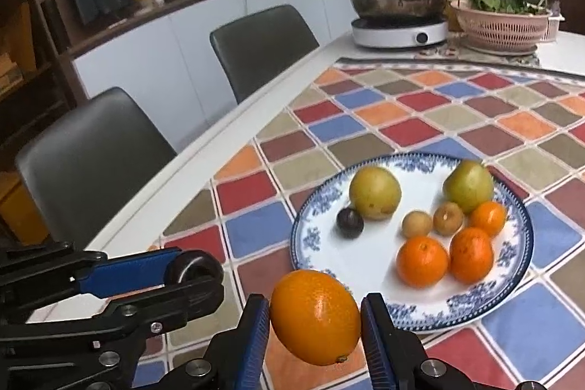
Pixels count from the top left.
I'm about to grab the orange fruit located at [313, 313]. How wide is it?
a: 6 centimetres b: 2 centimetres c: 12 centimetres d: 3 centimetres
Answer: d: 3 centimetres
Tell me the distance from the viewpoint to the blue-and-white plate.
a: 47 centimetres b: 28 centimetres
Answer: b: 28 centimetres
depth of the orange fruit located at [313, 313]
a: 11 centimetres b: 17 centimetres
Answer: a: 11 centimetres
